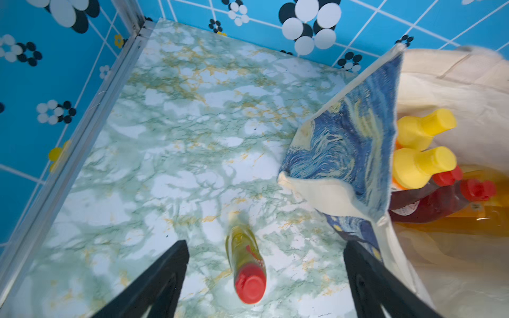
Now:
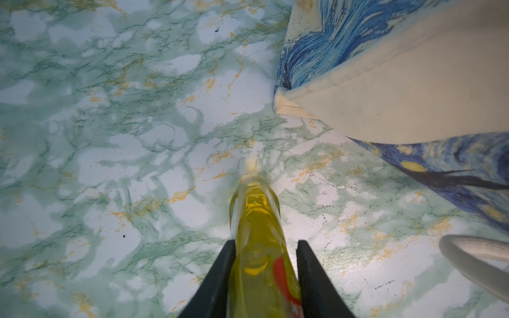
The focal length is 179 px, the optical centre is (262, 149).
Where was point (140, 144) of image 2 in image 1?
[195, 180]
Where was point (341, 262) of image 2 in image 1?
[300, 290]
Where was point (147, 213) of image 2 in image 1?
[186, 224]
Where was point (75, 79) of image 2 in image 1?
[169, 132]
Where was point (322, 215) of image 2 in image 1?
[293, 255]
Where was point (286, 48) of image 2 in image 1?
[290, 151]
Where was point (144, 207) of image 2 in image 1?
[185, 220]
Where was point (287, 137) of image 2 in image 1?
[281, 199]
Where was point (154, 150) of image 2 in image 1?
[202, 185]
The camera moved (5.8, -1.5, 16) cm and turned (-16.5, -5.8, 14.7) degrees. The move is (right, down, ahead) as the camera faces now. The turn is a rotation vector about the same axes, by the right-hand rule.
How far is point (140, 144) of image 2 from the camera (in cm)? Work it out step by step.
Match in image 1: (195, 180)
Lens distortion: small
With the camera's turn undone = (195, 180) rotated by (16.5, 5.8, -14.7) degrees = (219, 141)
Shift in x = 219 - 140 = 79 px
Pixels from centre = 219 - 262 = -43 px
Depth = (focal length × move right - pixels from centre × move ahead) / shift = (179 × 5.8 - (-43) × 16) / 79 = (1038.2 - (-688)) / 79 = 1726.2 / 79 = 21.9 cm
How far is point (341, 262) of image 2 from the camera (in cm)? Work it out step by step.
Match in image 1: (300, 290)
Lens distortion: small, but non-square pixels can throw off triangulation
Depth by eye ≈ 22.6 cm
